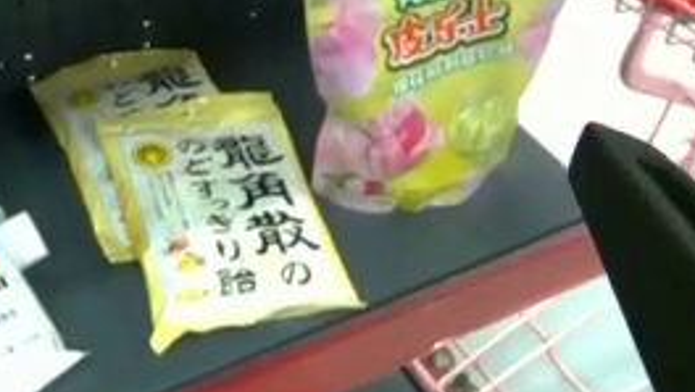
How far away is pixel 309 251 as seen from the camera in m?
0.55

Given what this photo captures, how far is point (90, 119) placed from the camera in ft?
1.96

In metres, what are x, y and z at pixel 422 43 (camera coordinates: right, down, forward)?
(0.043, -0.092, 0.542)

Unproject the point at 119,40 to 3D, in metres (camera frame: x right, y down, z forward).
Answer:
(-0.180, -0.122, 0.662)

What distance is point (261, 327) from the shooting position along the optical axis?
1.719 feet

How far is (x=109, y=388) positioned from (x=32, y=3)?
290mm

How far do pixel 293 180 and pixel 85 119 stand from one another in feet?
0.51

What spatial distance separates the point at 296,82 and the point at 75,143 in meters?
0.18

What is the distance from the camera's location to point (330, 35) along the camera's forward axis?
0.52 meters

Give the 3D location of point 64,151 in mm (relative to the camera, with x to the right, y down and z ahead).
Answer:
(-203, -32, 596)

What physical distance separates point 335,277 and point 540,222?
159 mm

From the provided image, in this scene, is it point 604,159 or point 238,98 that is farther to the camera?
point 238,98

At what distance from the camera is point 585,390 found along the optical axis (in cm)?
104.7

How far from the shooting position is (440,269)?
58.3 centimetres

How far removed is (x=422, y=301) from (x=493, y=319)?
0.07 meters

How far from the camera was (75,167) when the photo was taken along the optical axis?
0.58 metres

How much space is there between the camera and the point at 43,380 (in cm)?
46.8

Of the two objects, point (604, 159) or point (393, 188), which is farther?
point (393, 188)

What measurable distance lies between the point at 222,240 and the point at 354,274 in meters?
0.09

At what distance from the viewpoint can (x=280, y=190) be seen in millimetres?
575
